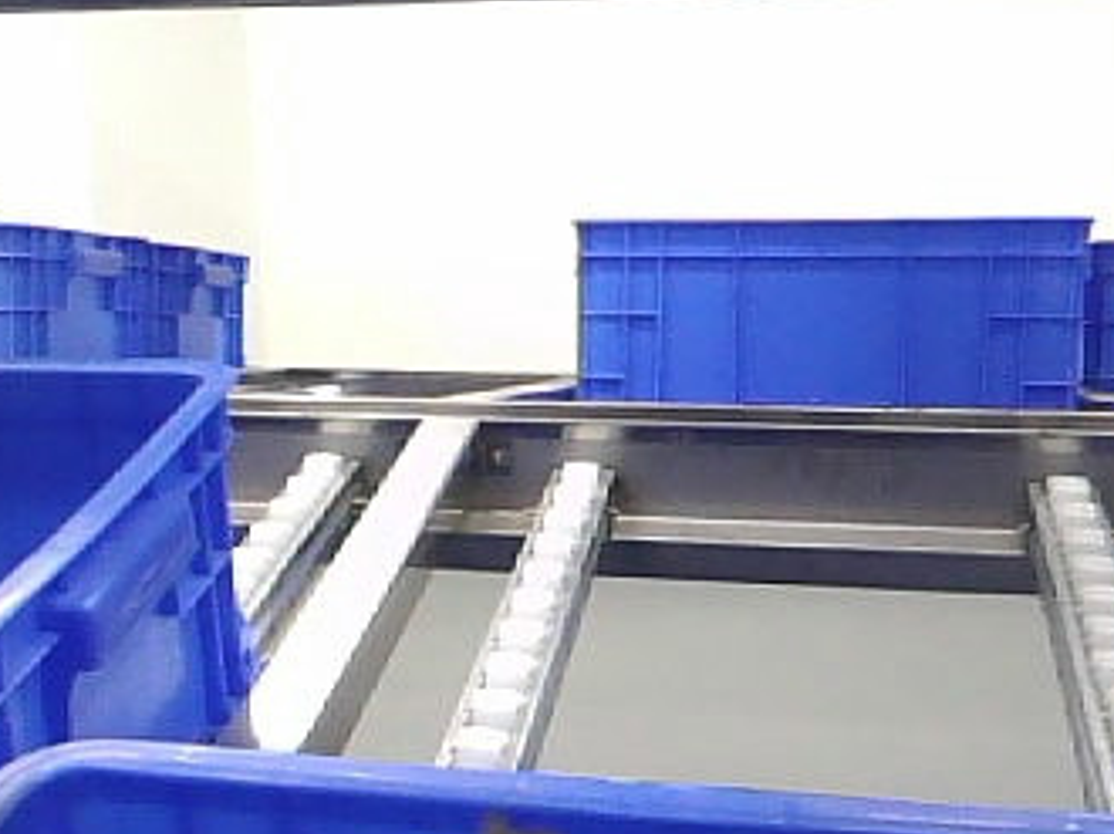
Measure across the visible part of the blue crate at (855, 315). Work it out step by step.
True size: about 42.2 cm
Edges: (582, 314), (1081, 314)
Apparent size = 1081 - 582 = 499 px
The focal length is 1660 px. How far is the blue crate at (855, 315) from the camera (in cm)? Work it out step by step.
Distance = focal length * true size / apparent size = 1660 * 42.2 / 499 = 140.4 cm
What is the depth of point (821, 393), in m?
1.469
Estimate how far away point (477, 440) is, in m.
1.121
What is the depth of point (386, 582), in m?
0.894
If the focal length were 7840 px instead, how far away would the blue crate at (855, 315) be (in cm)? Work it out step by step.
Distance = focal length * true size / apparent size = 7840 * 42.2 / 499 = 663.0 cm
